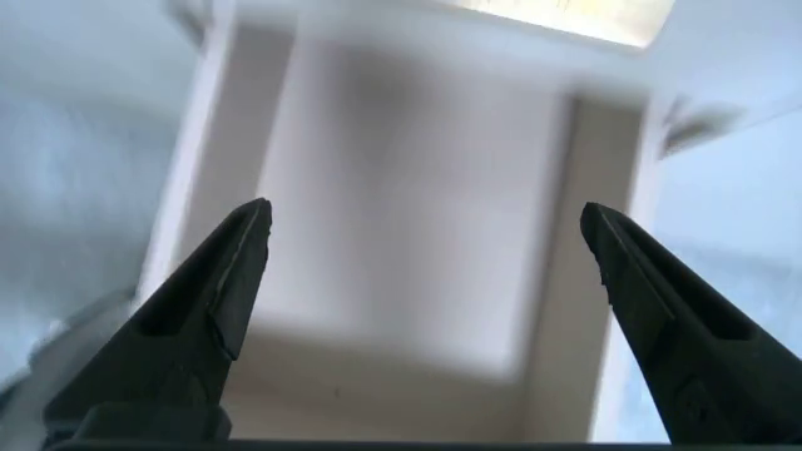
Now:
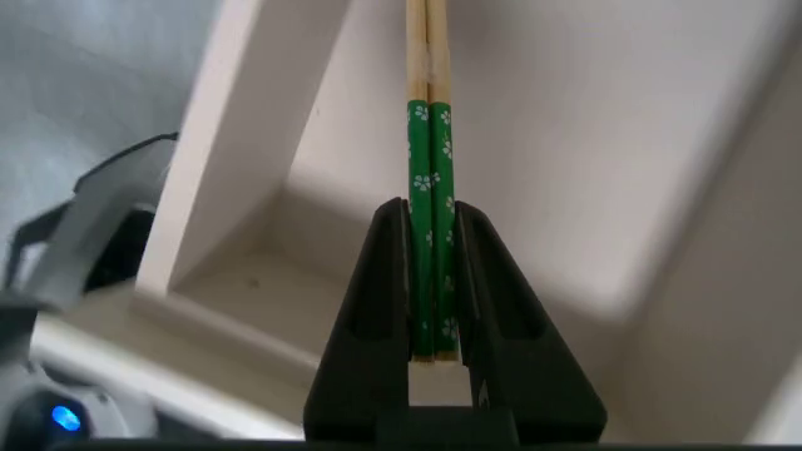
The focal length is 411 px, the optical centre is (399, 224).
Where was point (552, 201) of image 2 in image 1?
[437, 300]
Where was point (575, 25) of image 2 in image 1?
[423, 178]
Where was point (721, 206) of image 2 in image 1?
[544, 284]
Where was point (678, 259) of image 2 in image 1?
[532, 327]
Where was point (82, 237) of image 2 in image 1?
[39, 409]
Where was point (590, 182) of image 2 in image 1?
[462, 281]
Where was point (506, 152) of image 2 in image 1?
[396, 270]
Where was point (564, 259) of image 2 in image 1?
[458, 344]
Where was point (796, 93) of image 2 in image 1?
[560, 205]
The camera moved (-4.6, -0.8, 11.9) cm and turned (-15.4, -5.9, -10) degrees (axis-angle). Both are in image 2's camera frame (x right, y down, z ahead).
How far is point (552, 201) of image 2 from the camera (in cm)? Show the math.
Match in image 1: (437, 300)
Lens distortion: small
Corrected for the turn = (437, 300) rotated by (15.4, 5.9, 10) degrees = (475, 198)
Shift in x = 475 − 552 = -77 px
Pixels from centre = 475 − 399 = 76 px
Depth = (focal length × move right − pixels from centre × move ahead) / shift = (411 × (-4.6) − 76 × 11.9) / (-77) = (-1890.6 − 904.4) / (-77) = -2795 / (-77) = 36.3 cm
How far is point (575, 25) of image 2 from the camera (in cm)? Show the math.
Match in image 1: (423, 178)
Lens distortion: small
Corrected for the turn = (423, 178) rotated by (15.4, 5.9, 10) degrees = (488, 68)
Shift in x = 488 − 575 = -87 px
Pixels from centre = 488 − 399 = 89 px
Depth = (focal length × move right − pixels from centre × move ahead) / shift = (411 × (-4.6) − 89 × 11.9) / (-87) = (-1890.6 − 1059.1) / (-87) = -2949.7 / (-87) = 33.9 cm
